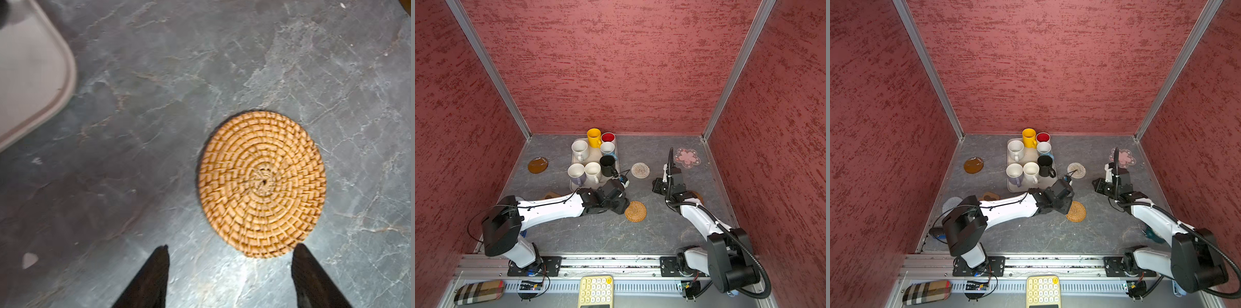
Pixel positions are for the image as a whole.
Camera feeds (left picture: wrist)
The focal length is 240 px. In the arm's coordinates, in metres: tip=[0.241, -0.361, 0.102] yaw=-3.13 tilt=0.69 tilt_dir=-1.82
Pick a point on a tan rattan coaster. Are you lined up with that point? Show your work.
Tan rattan coaster: pixel (261, 183)
Spot straight below the gripper: (202, 218)
Offset right in the image ≈ 0.046 m
Offset up in the image ≈ 0.023 m
Image right, in the arm's axes = (cos(yaw), sin(yaw)) = (cos(-3.13), sin(-3.13)) = (-1.000, -0.012)
Image up, in the arm's axes = (-sin(yaw), cos(yaw)) = (0.012, -1.000)
Move = offset right × image right + offset up × image up = 0.046 × (-1.000, -0.012) + 0.023 × (0.012, -1.000) = (-0.046, -0.024) m
Target = tip + move = (0.241, -0.361) + (-0.046, -0.024) = (0.195, -0.385) m
Distance to move = √((-0.046)² + (-0.024)²) = 0.052 m
Lined up (within 0.02 m)? 0.052 ≥ 0.02, so no
